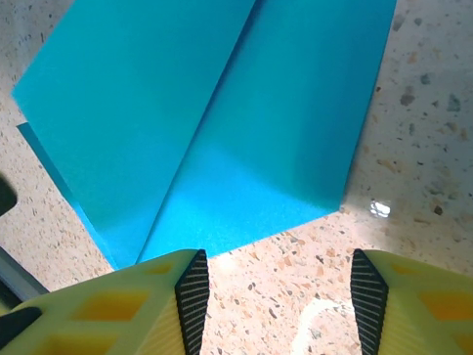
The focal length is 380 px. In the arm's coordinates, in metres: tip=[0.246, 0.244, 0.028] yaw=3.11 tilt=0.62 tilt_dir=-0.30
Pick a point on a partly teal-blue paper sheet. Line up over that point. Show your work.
Partly teal-blue paper sheet: at (260, 170)
Spot straight below the gripper: (324, 225)
Offset right in the image: about -0.021 m
Offset up in the image: about 0.012 m
Image right, in the arm's axes = (cos(yaw), sin(yaw)) = (cos(3.11), sin(3.11)) = (-1.000, 0.032)
Image up, in the arm's axes = (-sin(yaw), cos(yaw)) = (-0.032, -1.000)
Move = offset right * image right + offset up * image up = -0.021 * (-1.000, 0.032) + 0.012 * (-0.032, -1.000) = (0.021, -0.013) m
Goal = tip + move = (0.246, 0.244) + (0.021, -0.013) = (0.267, 0.231) m
Length of the move = sqrt(0.021^2 + (-0.013)^2) = 0.025 m
Lined up to begin with (within 0.02 m)? 0.025 >= 0.02, so no
